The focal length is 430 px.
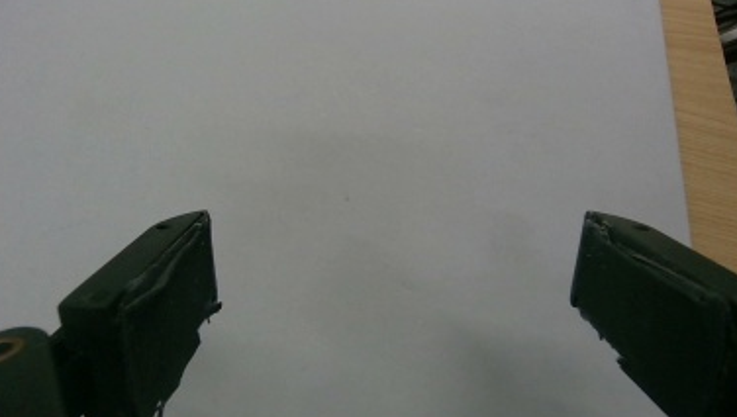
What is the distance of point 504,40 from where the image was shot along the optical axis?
0.198 meters

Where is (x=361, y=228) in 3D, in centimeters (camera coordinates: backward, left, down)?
(-14.8, 0.3, 0.7)

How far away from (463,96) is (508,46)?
4.0 centimetres

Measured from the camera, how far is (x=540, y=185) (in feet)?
0.515

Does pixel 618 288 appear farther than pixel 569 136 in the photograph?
No

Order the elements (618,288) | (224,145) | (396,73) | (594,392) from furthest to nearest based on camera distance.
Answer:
(396,73)
(224,145)
(594,392)
(618,288)

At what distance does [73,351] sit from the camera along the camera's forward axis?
59 mm

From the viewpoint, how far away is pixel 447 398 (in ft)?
0.394

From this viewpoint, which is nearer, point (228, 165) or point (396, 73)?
point (228, 165)

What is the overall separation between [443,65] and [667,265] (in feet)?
0.459

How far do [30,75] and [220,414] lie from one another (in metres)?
0.181

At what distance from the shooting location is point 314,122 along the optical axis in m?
0.173

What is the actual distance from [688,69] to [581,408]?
183mm

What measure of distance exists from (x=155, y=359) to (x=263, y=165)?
0.339 feet

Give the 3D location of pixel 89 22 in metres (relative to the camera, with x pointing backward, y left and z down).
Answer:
(-0.210, 0.142, -0.095)

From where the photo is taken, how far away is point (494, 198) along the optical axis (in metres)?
0.154

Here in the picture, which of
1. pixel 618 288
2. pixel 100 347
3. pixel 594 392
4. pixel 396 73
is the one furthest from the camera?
pixel 396 73

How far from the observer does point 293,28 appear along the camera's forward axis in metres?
0.205

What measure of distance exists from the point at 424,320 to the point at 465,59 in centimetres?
12.1

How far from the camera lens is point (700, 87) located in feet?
0.673

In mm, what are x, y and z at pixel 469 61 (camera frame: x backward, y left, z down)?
(-191, -45, -66)

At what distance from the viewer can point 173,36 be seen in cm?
20.3

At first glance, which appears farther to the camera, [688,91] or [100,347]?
[688,91]
